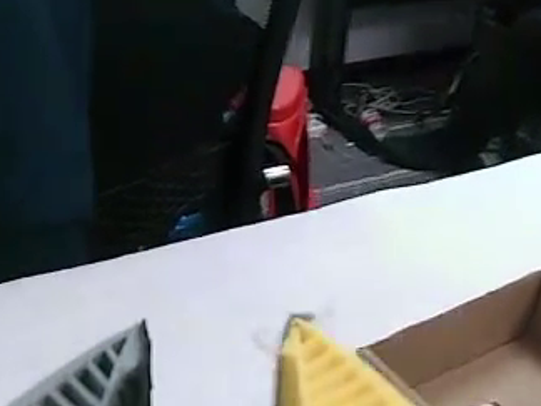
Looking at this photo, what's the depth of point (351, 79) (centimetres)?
That's 265.5 centimetres.
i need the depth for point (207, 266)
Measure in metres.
0.574 metres, roughly.
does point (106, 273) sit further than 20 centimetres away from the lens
Yes
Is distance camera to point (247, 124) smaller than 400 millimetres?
No
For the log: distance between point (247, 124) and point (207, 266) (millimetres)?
Straight line: 384 millimetres.
